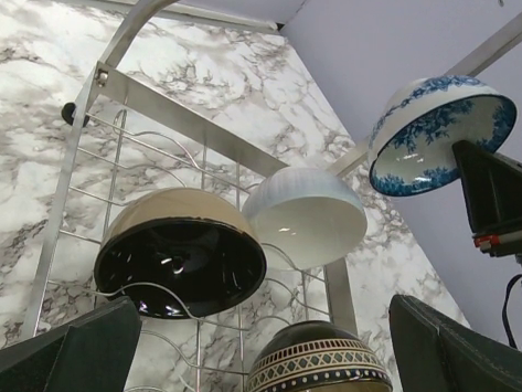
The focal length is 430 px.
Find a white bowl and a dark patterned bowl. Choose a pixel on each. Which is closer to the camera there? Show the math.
White bowl: at (480, 115), depth ≈ 33.6 cm
Dark patterned bowl: at (316, 374), depth ≈ 28.5 cm
Compare the depths: 28.5 < 33.6
Closer to the camera: dark patterned bowl
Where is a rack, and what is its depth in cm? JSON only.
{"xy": [141, 142], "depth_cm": 43.0}
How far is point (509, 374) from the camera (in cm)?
7.9
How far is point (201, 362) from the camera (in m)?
0.373
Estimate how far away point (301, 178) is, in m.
0.358
